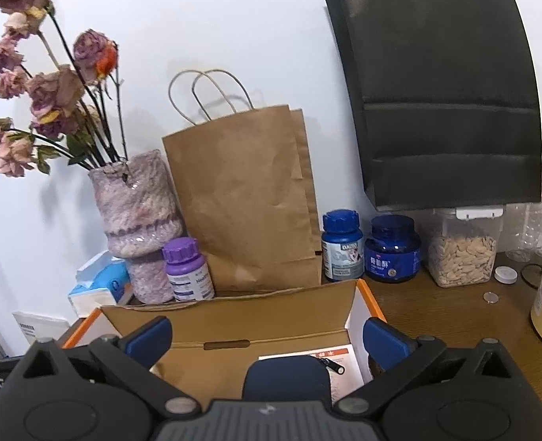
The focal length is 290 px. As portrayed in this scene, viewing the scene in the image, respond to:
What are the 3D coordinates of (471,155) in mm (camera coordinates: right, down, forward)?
(243, -86, 293)

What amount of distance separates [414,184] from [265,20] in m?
0.332

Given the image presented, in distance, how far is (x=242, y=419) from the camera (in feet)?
0.157

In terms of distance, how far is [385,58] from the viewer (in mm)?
289

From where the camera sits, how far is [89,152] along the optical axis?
37.9 centimetres

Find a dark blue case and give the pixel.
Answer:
(287,378)

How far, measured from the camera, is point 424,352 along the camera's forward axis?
7.3 centimetres

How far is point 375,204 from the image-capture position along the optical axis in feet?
1.101

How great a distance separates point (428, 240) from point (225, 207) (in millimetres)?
303

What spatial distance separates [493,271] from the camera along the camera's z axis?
1.208ft

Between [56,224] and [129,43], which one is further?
[56,224]

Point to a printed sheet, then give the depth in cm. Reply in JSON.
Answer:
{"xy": [343, 364], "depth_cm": 24.6}

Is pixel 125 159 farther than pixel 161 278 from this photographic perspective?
No

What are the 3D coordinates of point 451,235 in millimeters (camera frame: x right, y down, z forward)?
(241, 15, 340)

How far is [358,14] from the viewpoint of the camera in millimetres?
280

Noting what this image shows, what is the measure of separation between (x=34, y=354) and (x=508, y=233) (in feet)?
2.016

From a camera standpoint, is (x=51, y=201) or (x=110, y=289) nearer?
(x=110, y=289)

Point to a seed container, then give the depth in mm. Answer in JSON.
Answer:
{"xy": [463, 247], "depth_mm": 339}

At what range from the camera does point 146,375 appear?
62 millimetres

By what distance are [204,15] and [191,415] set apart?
52.8 cm
